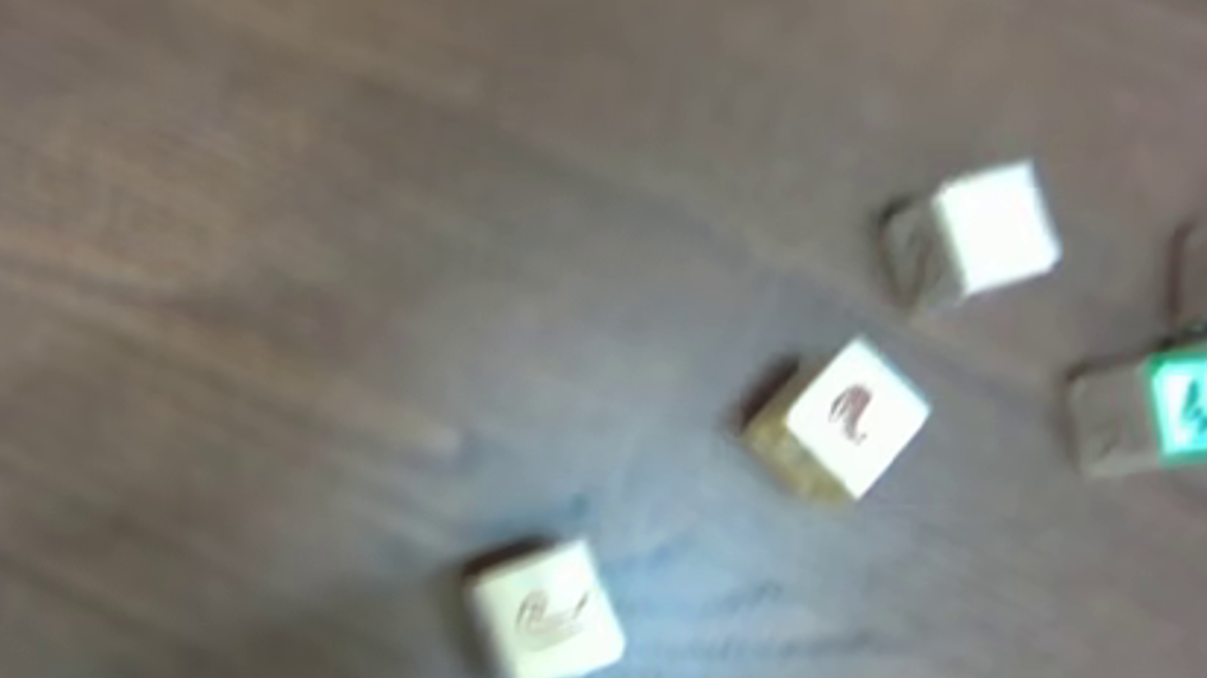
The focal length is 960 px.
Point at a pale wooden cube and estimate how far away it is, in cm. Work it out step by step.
Location: (538, 597)
Opposite edges: (484, 642), (604, 593)
Size in the image = sqrt((604 - 484)**2 + (642 - 593)**2) = 130 px
Physical size ~ 3.2 cm
Distance from the camera = focal length * physical size / size in the image = 960 * 3.2 / 130 = 23.6 cm
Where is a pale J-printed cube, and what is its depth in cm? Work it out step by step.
Location: (970, 239)
Opposite edges: (950, 184), (985, 293)
Size in the image = sqrt((985 - 950)**2 + (293 - 184)**2) = 114 px
Physical size ~ 3.2 cm
Distance from the camera = focal length * physical size / size in the image = 960 * 3.2 / 114 = 26.9 cm
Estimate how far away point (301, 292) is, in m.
0.266
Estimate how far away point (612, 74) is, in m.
0.290
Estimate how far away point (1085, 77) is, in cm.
31.8
